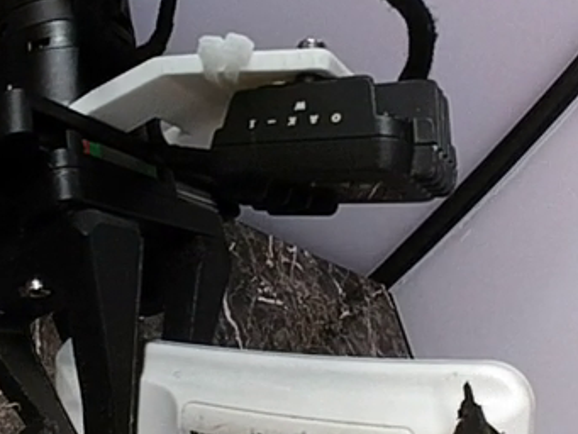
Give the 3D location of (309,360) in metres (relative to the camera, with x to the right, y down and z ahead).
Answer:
(0.005, 0.032, 0.128)

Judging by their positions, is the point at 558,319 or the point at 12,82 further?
the point at 558,319

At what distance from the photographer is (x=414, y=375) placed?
0.381 feet

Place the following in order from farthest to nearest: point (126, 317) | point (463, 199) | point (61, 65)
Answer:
1. point (463, 199)
2. point (61, 65)
3. point (126, 317)

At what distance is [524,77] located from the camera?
787 millimetres

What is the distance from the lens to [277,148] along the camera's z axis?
0.410ft

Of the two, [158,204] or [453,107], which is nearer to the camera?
[158,204]

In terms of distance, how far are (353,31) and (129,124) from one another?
23.28 inches

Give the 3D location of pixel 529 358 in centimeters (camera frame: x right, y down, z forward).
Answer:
(31.1, 18.7, 69.7)

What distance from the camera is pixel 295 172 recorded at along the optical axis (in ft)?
0.411

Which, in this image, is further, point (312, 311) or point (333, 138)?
point (312, 311)

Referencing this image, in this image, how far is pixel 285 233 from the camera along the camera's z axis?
0.879 metres

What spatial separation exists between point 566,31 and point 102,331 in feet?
2.685

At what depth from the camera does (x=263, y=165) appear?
5.01 inches

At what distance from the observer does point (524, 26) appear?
733mm

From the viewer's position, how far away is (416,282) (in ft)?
3.050

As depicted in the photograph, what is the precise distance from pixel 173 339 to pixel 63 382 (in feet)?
0.111

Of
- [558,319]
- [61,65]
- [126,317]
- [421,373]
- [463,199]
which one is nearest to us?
[421,373]

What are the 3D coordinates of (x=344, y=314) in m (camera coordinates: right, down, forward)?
(0.077, 0.135, 0.795)

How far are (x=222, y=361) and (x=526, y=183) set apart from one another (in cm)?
78.0

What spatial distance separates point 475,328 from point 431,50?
73.3 centimetres

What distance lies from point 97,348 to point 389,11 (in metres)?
0.646

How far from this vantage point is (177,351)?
0.142 m
